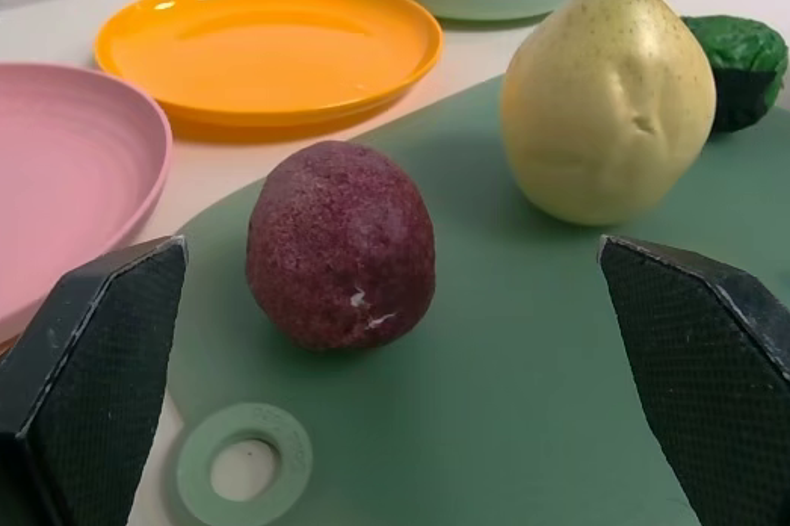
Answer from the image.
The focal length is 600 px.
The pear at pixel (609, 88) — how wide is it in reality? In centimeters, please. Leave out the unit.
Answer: 6.7
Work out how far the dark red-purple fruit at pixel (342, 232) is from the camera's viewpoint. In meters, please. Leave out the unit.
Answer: 0.152
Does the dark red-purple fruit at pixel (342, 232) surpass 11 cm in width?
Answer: No.
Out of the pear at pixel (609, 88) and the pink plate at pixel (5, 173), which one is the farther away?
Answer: pink plate
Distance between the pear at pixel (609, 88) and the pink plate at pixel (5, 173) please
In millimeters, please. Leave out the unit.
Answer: 238
